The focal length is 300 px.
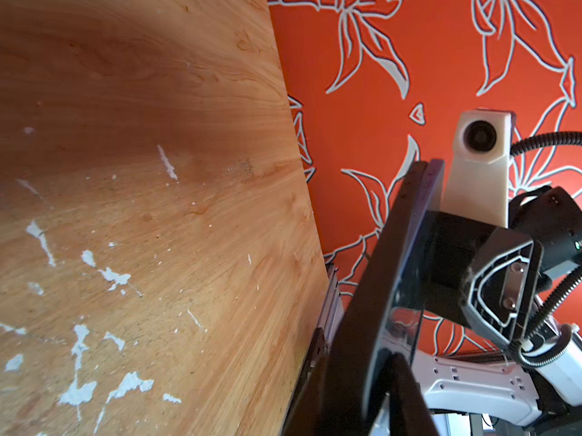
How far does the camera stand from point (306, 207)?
1.966ft

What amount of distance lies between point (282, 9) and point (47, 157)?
1.953 ft

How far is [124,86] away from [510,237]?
27.4 centimetres

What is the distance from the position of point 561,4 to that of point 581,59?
4.29 inches

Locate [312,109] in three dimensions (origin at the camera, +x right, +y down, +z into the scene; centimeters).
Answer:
(5.3, -22.6, 66.9)

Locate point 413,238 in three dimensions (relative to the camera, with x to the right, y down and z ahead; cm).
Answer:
(4.3, 0.7, 9.9)

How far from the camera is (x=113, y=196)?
217mm

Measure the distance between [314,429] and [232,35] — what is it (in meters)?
0.435

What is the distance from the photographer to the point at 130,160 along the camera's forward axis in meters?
0.233

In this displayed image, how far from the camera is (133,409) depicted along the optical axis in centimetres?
21.1

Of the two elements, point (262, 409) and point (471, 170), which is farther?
point (262, 409)

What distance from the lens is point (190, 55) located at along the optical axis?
314 mm

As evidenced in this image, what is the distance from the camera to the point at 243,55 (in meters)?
0.430

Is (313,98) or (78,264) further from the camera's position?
(313,98)

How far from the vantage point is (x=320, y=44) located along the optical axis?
627mm

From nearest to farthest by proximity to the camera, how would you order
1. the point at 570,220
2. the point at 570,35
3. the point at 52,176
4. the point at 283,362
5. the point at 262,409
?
the point at 52,176 → the point at 570,220 → the point at 262,409 → the point at 283,362 → the point at 570,35

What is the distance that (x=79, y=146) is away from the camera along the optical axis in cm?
20.2

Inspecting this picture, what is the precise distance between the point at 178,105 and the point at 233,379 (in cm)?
23.4

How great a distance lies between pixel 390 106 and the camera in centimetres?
61.7

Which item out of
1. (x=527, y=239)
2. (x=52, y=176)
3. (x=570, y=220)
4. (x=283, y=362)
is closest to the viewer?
(x=527, y=239)

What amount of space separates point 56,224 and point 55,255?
15 mm

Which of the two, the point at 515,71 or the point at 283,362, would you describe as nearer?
the point at 283,362

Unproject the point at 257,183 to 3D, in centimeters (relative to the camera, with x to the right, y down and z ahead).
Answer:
(-3.8, -4.3, 41.0)
